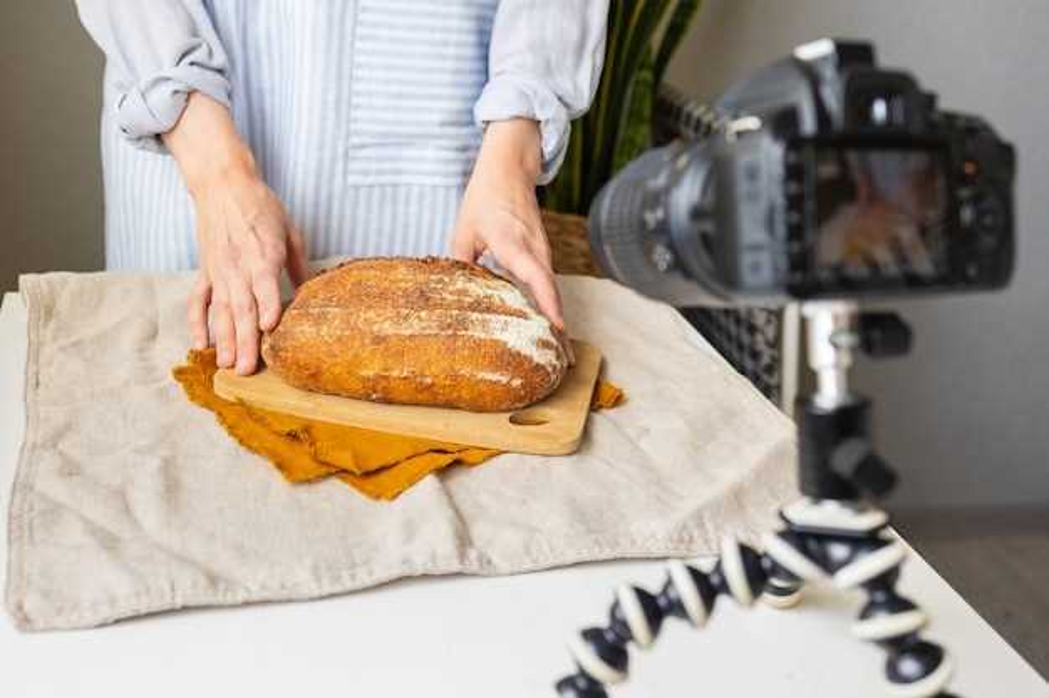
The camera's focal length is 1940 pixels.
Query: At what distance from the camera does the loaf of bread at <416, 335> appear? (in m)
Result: roughly 1.49 m
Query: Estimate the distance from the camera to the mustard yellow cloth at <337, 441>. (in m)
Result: roughly 1.44 m
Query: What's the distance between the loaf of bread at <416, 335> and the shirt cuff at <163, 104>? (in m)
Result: roughly 0.39 m
